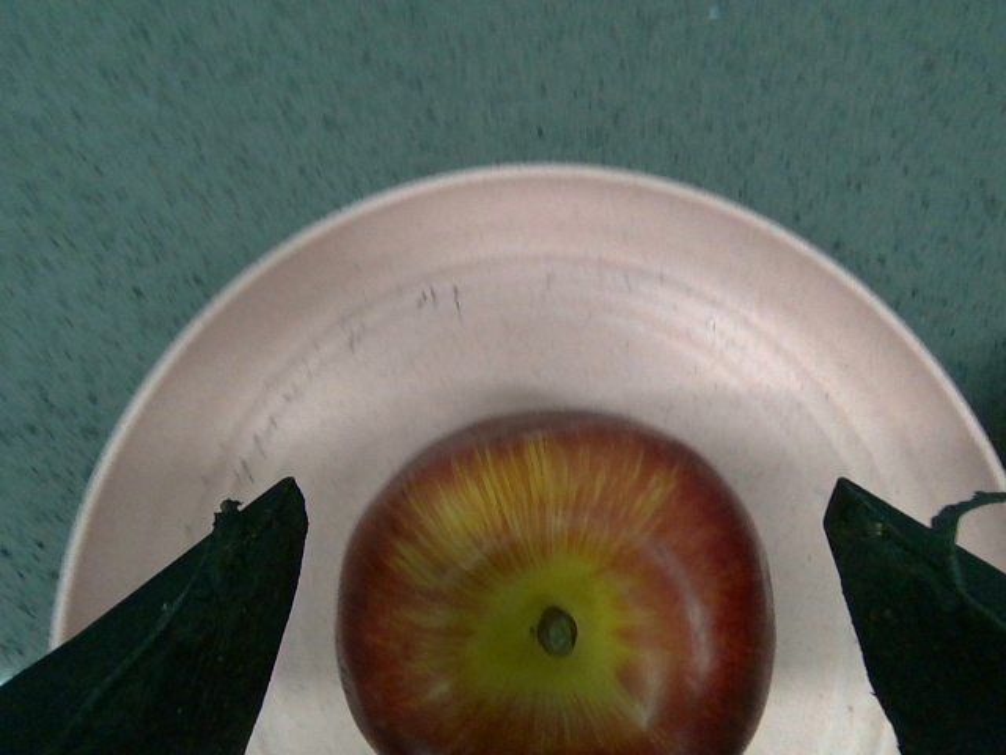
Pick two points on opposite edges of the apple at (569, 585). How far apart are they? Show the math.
Real span: about 6.8 cm
Edges: (341, 585), (763, 585)
Span in the image = 763 - 341 = 422 px
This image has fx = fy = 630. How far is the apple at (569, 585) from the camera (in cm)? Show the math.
Depth = focal length * real span / span in the image = 630 * 6.8 / 422 = 10.2 cm
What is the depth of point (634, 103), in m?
0.21
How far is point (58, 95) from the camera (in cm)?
20.6
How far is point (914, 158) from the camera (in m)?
0.21
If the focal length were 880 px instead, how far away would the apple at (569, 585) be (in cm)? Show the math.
Depth = focal length * real span / span in the image = 880 * 6.8 / 422 = 14.2 cm
